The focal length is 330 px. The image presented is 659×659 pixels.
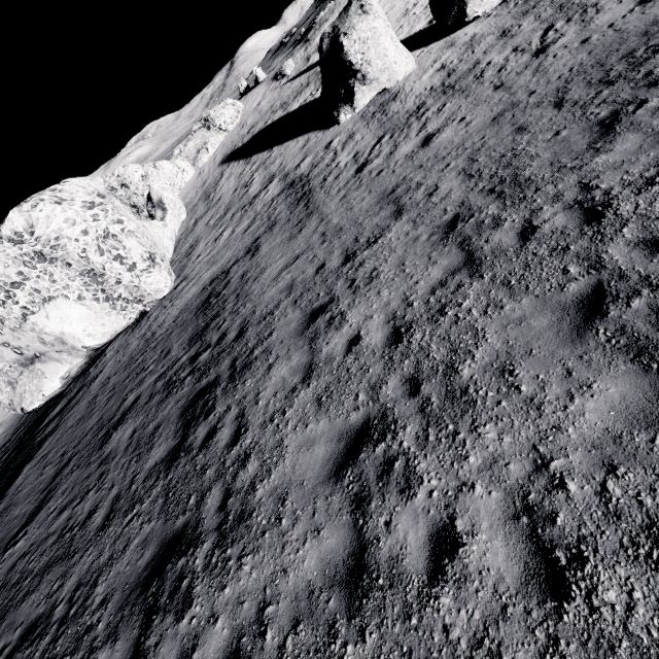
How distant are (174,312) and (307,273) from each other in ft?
29.5

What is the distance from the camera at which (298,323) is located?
29.7ft

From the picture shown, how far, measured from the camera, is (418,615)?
3551mm

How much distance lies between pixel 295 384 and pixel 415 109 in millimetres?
15415

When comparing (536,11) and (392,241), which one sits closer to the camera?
(392,241)

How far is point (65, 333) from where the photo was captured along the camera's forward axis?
16.5 m

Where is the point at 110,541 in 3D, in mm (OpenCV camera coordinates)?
(-4887, 4726, 7359)

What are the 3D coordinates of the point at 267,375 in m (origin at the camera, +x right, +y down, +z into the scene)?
(-1.55, 1.14, 8.20)

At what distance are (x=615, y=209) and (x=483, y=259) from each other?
7.22ft

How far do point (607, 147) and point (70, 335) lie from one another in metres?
21.6

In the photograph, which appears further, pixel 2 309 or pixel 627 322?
pixel 2 309

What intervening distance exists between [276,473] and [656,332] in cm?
595

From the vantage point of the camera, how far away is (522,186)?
766 centimetres

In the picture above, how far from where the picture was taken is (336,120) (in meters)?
21.0

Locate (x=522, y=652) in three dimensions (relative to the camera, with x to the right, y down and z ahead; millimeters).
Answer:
(1746, 2920, 2980)

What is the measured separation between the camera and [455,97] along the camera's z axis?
14.3 meters

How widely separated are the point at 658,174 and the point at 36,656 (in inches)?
569

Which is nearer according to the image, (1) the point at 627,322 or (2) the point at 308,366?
(1) the point at 627,322

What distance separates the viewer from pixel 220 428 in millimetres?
7762

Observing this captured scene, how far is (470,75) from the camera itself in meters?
15.0

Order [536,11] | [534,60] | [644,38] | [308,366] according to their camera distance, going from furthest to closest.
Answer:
1. [536,11]
2. [534,60]
3. [644,38]
4. [308,366]

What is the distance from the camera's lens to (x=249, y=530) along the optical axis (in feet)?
17.9

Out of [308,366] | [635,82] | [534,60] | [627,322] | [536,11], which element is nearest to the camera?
[627,322]
